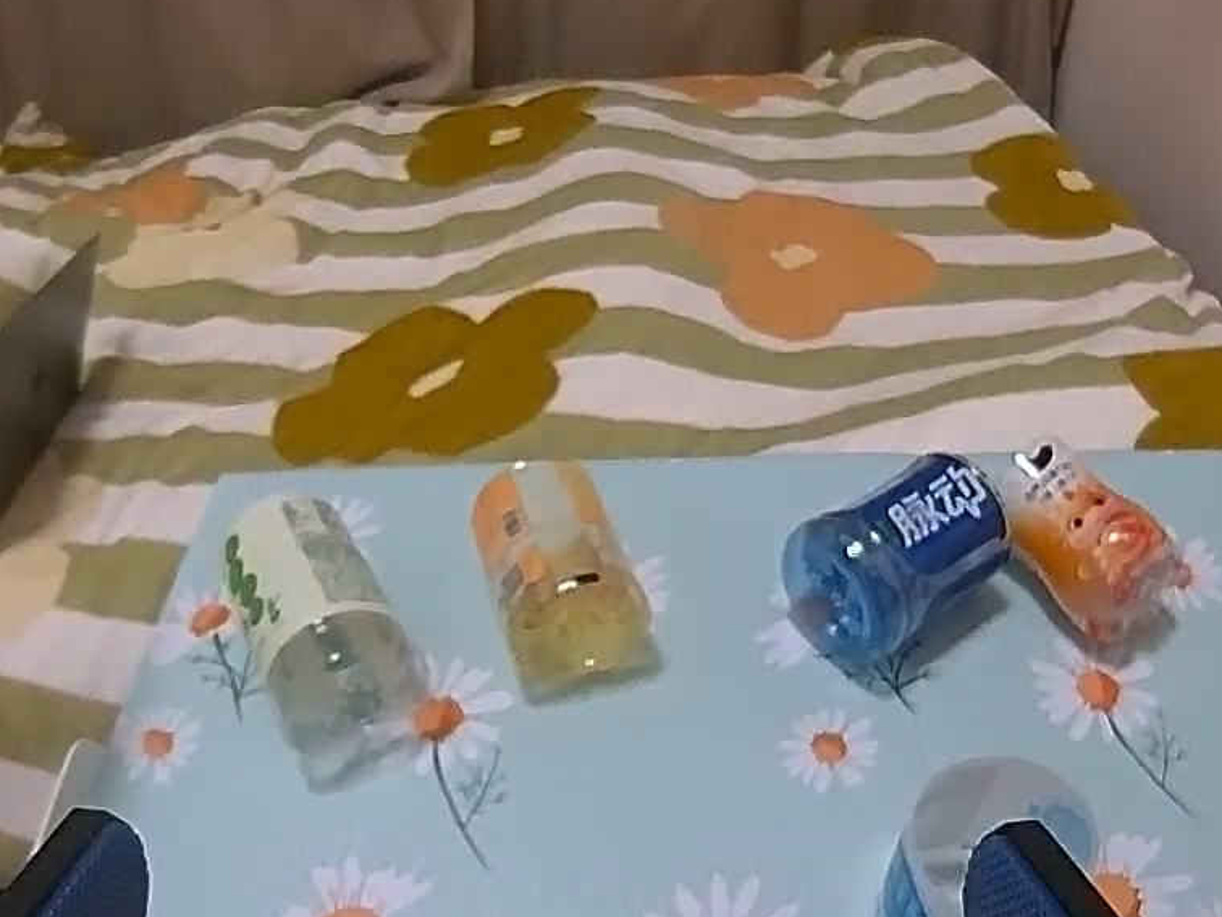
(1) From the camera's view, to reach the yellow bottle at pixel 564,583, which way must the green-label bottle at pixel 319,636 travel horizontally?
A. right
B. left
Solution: A.
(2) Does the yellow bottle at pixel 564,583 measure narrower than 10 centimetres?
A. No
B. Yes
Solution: B.
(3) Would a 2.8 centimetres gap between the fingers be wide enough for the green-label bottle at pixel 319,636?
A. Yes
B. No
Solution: B.
